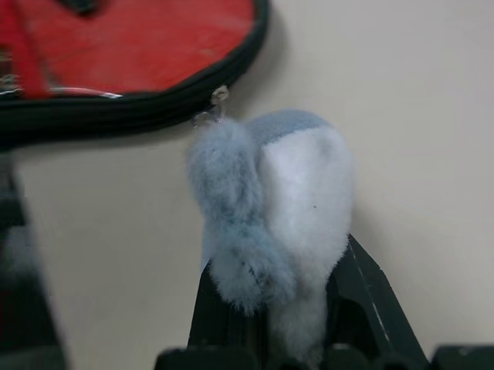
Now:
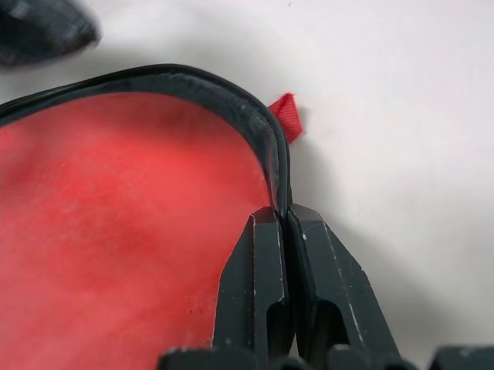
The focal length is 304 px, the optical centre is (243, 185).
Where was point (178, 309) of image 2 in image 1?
[151, 74]
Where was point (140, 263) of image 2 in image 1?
[139, 51]
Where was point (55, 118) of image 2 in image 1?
out of view
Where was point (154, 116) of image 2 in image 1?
out of view
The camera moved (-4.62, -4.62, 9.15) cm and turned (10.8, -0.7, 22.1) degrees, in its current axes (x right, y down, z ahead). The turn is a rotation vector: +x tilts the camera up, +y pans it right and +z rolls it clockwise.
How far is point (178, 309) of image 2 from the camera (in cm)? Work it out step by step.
In image 1: (151, 74)
Lens distortion: small
With the camera's turn undone = (151, 74) rotated by (-10.8, 0.7, -22.1) degrees = (135, 174)
Shift in y = 174 - 309 = -135 px
Pixels from centre = 174 - 185 = -11 px
Depth = (focal length * move down - pixels from centre * move ahead) / shift = (304 * (-4.62) - (-11) * 9.15) / (-135) = (-1404.48 - (-100.65)) / (-135) = -1303.83 / (-135) = 9.7 cm
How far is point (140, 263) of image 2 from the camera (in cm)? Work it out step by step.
In image 1: (139, 51)
Lens distortion: small
With the camera's turn undone = (139, 51) rotated by (-10.8, 0.7, -22.1) degrees = (118, 159)
Shift in y = 159 - 263 = -104 px
Pixels from centre = 159 - 185 = -26 px
Depth = (focal length * move down - pixels from centre * move ahead) / shift = (304 * (-4.62) - (-26) * 9.15) / (-104) = (-1404.48 - (-237.9)) / (-104) = -1166.58 / (-104) = 11.2 cm
